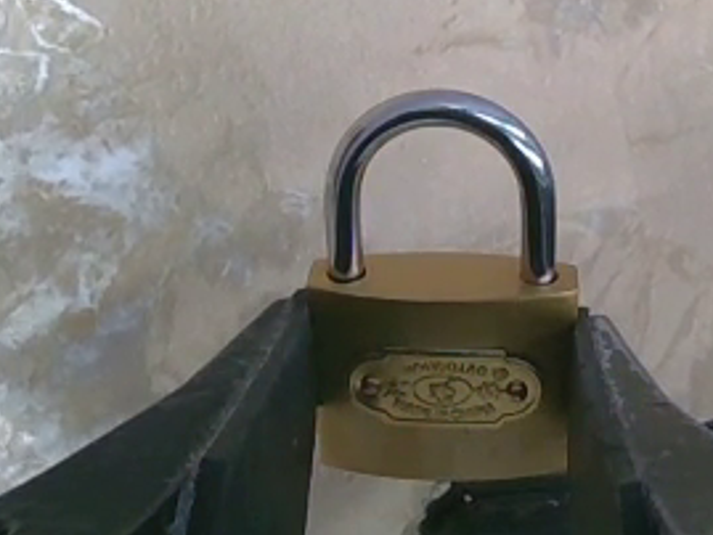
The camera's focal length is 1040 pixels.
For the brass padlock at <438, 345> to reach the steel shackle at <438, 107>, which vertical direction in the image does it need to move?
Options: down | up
up
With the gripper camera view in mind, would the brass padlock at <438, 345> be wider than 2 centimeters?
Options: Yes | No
Yes
